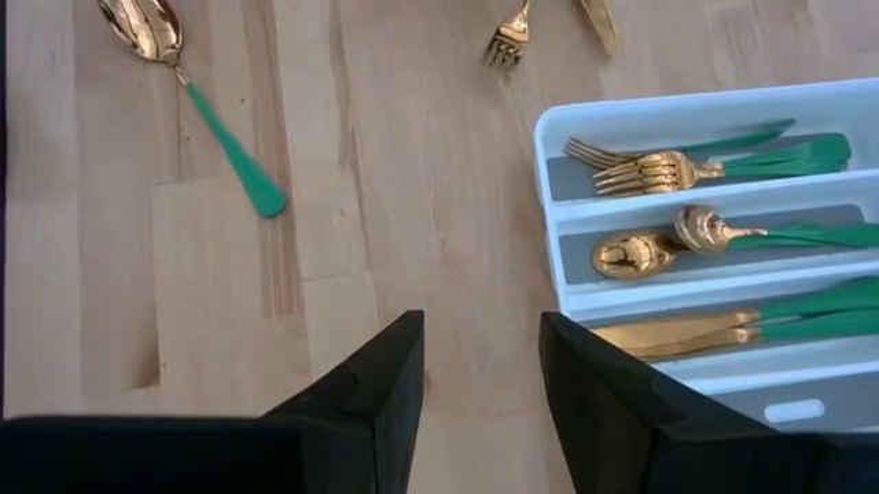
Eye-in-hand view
Prompt: Looking at a transparency of this image from the side where it reads correctly, is the tray at (x=673, y=121) to the right or left?
Response: Right.

Prompt: To get rid of the part of the tray at (x=673, y=121) with a single half-width crop, which side should I cut away, right or left?
Response: Right.

